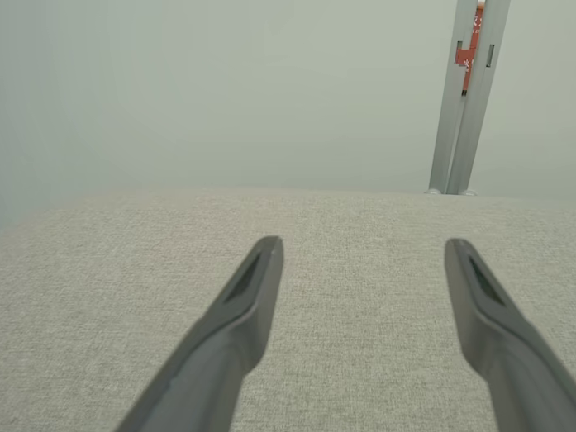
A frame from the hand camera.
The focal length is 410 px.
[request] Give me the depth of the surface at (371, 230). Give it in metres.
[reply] 0.36 m
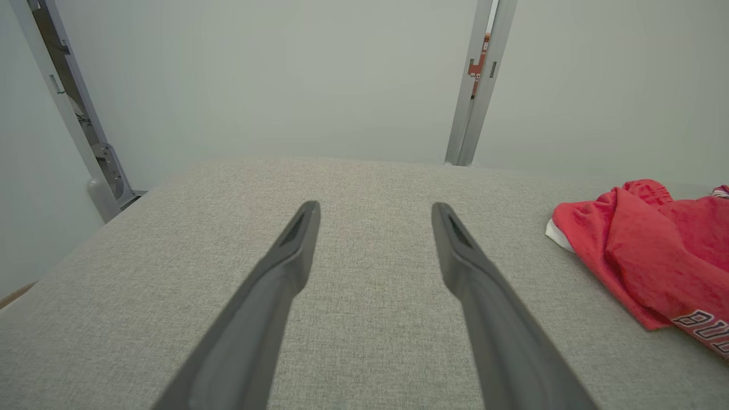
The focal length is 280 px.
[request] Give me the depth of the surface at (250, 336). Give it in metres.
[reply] 0.06 m
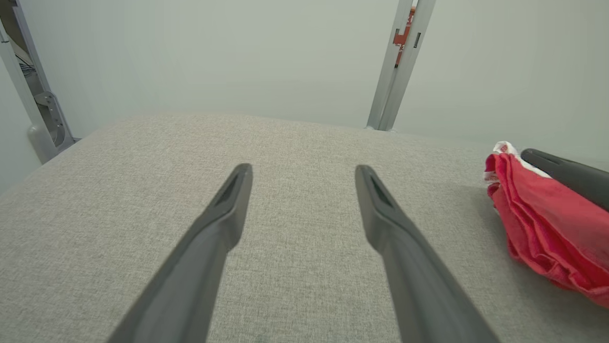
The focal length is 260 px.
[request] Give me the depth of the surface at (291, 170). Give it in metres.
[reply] 0.30 m
